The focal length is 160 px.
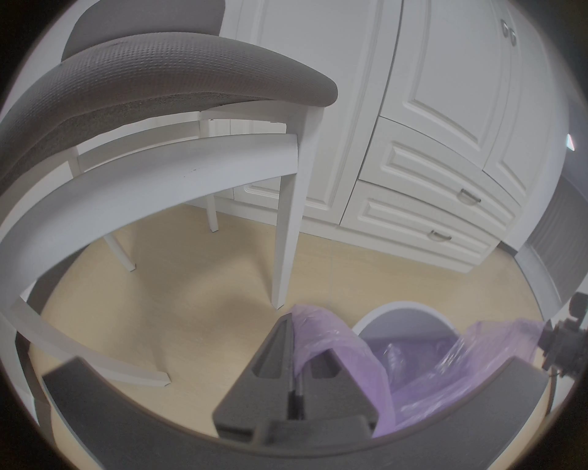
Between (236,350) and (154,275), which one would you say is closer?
(236,350)

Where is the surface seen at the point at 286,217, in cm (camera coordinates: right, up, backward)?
(-0.9, 2.4, -20.0)

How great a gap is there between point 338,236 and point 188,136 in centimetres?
56.7

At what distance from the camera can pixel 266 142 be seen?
0.114 meters

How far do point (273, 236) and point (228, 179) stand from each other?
478 millimetres

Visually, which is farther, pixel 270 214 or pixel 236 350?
pixel 270 214

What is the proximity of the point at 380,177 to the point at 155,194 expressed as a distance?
0.493 metres

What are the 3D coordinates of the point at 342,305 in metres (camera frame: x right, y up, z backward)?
(0.137, -0.196, -0.413)

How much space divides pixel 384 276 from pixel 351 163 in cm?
39.4

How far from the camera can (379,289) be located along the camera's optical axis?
0.464 metres

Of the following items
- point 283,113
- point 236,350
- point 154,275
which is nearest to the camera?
point 283,113

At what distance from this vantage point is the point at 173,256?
446 mm

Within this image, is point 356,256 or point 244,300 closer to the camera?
point 244,300

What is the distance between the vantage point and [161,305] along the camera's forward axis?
1.067 feet

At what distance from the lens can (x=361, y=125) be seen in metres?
0.335

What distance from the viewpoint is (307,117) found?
4.77 inches

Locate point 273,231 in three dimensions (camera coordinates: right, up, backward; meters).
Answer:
(-0.079, 0.016, -0.605)

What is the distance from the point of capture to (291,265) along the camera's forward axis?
281mm

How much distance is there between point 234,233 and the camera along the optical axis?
22.38 inches

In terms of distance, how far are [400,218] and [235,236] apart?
58.0 cm

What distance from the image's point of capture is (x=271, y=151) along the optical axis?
0.122 m

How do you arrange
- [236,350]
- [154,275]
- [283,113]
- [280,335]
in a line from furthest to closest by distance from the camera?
1. [154,275]
2. [236,350]
3. [283,113]
4. [280,335]

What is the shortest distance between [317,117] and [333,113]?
294mm
